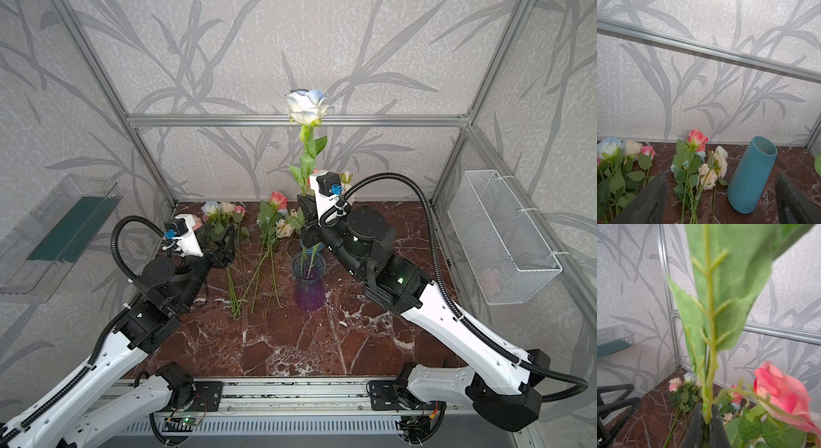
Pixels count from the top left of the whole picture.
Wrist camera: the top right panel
1. Compute the depth of the teal ceramic vase at <752, 175> in camera coordinates. Report lengths in centimetres. Format: JSON
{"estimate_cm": 39.9}
2. How far does the teal ceramic vase at <752, 175> extend at its longest in centimetres? Format: JSON
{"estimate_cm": 22.3}
